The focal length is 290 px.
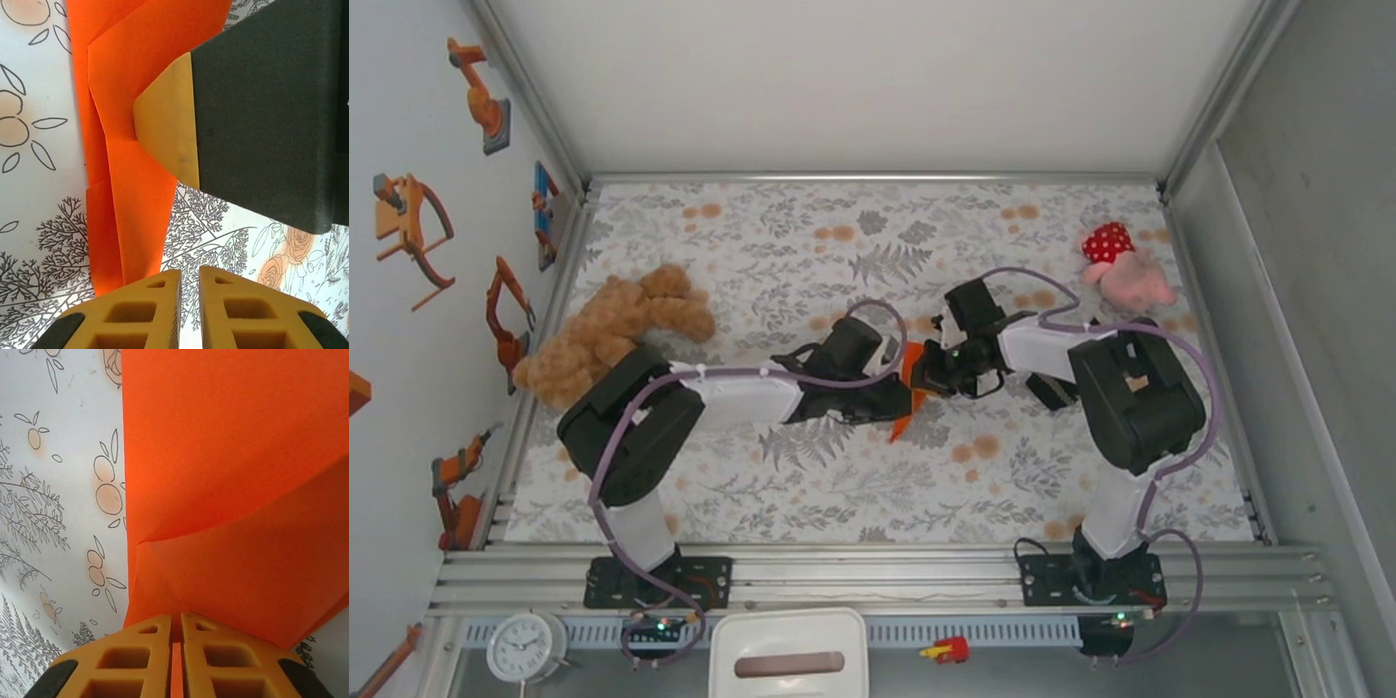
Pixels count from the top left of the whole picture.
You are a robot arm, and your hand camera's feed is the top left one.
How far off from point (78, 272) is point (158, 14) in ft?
0.325

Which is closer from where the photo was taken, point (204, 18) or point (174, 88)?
point (174, 88)

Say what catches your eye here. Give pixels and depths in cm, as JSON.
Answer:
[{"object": "paper", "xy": [129, 145], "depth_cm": 10.6}]

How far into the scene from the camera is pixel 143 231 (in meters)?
0.115

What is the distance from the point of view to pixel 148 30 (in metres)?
0.105

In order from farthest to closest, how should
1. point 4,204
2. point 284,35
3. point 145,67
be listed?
point 145,67, point 4,204, point 284,35

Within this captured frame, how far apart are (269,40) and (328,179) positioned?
3.4 cm

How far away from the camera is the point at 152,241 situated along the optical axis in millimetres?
119

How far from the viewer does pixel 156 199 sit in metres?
0.116

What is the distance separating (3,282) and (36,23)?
79 mm

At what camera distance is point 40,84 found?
0.292 feet

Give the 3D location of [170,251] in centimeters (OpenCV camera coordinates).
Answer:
(-0.2, 3.4, 12.8)

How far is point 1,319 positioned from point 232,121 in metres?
0.091

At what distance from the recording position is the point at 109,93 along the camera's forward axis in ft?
0.328

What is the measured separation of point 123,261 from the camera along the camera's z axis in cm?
11.1

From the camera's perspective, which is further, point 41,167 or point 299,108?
point 41,167

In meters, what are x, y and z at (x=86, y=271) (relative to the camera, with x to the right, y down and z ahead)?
(-0.032, 0.035, 0.105)

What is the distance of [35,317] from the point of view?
9.6cm
